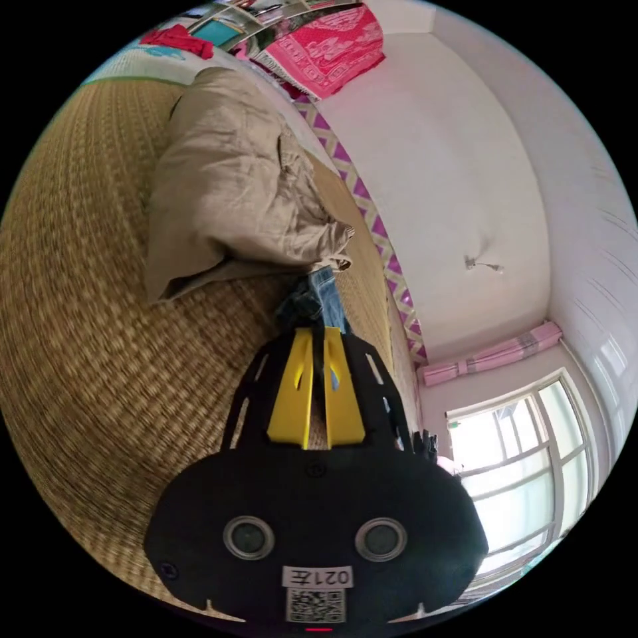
Operator: distance from camera to the point at (361, 183) in centimetres? Number only.
Robot: 127.9
Operator: Of the point at (223, 308) and the point at (366, 159), which has the smaller depth?
Robot: point at (223, 308)
Operator: Need to know how much deeper the point at (448, 428) is than the point at (331, 340). (Unit: centimetres) Number only.
Robot: 134.5
Operator: Camera distance of the point at (290, 376) in centimetres? Number only.
Robot: 8.5
Operator: How far away from the viewer does the point at (236, 325) sit in centimetres? Number only.
Robot: 13.2
